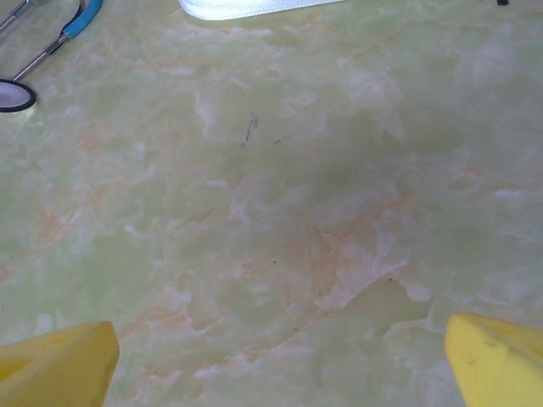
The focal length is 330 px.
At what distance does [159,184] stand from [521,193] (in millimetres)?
230

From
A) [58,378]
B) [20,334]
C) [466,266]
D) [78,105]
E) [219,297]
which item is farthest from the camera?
[78,105]

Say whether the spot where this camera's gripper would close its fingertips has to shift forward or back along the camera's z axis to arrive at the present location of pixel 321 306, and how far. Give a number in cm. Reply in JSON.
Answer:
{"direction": "forward", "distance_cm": 10.1}

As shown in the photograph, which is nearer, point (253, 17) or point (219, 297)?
point (219, 297)

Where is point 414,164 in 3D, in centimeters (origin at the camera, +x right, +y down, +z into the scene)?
(8.7, -2.5, 20.4)

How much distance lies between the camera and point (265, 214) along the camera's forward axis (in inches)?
8.49

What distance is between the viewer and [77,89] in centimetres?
28.0

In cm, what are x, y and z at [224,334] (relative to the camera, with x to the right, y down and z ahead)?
(-3.0, 8.0, 20.1)

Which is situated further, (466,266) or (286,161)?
(286,161)

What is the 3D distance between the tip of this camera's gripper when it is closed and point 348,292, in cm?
10.9

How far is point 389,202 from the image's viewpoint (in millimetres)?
201

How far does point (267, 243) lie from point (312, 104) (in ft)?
0.33

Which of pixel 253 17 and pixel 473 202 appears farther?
pixel 253 17

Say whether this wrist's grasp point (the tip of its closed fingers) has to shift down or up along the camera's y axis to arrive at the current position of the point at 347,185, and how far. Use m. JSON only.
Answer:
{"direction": "up", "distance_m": 0.048}

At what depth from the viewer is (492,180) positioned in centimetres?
19.2

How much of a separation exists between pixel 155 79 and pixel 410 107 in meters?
0.20

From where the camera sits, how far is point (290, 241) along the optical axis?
0.21 meters

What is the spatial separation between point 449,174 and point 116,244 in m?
0.23

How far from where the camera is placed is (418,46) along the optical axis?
22.4 centimetres

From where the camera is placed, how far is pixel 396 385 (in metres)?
0.17

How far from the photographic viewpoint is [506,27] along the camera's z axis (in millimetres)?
214

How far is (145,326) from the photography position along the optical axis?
213 millimetres

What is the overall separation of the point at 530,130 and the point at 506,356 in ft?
0.59

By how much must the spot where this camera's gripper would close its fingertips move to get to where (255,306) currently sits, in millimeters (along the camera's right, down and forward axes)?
(-13, 26, 109)

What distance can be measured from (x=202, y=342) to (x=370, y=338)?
100 mm

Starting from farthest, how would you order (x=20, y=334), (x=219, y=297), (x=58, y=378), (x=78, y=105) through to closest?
1. (x=78, y=105)
2. (x=20, y=334)
3. (x=219, y=297)
4. (x=58, y=378)

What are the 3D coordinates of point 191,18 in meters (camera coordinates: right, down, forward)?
(-0.069, -0.155, 0.274)
